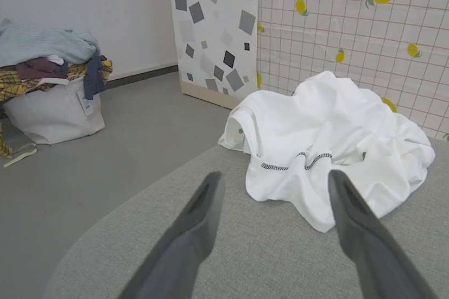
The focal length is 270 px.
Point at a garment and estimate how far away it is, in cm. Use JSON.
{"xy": [307, 133], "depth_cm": 36.1}
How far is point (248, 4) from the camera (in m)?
1.090
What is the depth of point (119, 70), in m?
1.638
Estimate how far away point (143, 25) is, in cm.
166.4
